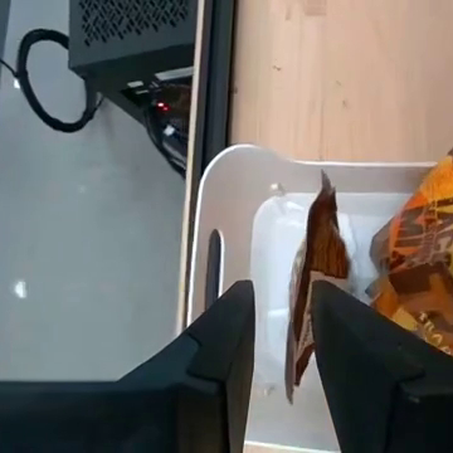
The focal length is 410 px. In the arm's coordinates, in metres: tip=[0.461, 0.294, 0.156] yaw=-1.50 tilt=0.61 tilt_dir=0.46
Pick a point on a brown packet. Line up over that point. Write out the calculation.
Brown packet: pixel (321, 258)
Where the gripper would land: (327, 310)
Offset right in the picture ≈ 0.006 m
Offset up in the picture ≈ 0.019 m
Picture right, in the arm's axes = (cos(yaw), sin(yaw)) = (cos(-1.50), sin(-1.50)) = (0.071, -0.997)
Picture up, in the arm's axes = (-sin(yaw), cos(yaw)) = (0.997, 0.071)
Move = offset right × picture right + offset up × picture up = 0.006 × (0.071, -0.997) + 0.019 × (0.997, 0.071) = (0.019, -0.005) m
New position = tip + move = (0.461, 0.294) + (0.019, -0.005) = (0.480, 0.289) m
Length of the move = √(0.019² + (-0.005)²) = 0.01965 m
Lined up to begin with (within 0.02 m)? 0.01965 < 0.02, so yes
